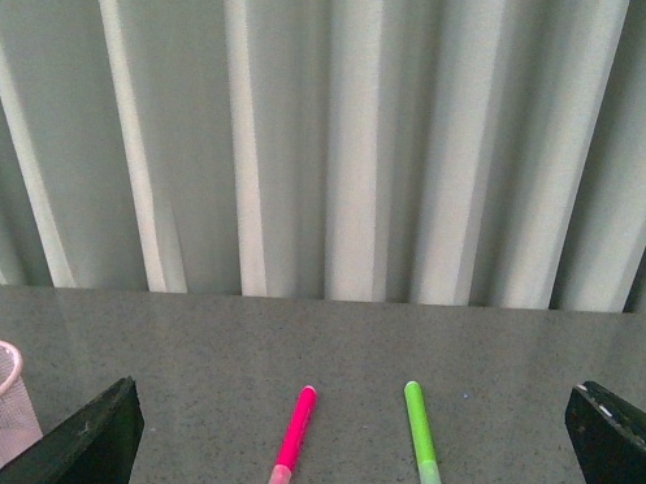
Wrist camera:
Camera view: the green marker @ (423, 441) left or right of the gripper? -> Right.
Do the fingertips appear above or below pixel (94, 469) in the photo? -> Above.
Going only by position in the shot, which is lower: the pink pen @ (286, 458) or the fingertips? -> The pink pen @ (286, 458).
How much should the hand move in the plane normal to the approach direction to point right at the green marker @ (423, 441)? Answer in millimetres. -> 91 millimetres to the right; 262 millimetres down.
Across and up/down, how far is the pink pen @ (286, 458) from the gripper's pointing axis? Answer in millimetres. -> 22 millimetres to the left; 263 millimetres down.
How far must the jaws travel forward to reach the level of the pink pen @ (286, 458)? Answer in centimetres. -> About 21.1 centimetres.
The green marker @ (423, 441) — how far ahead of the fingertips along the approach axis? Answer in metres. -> About 0.229 metres.
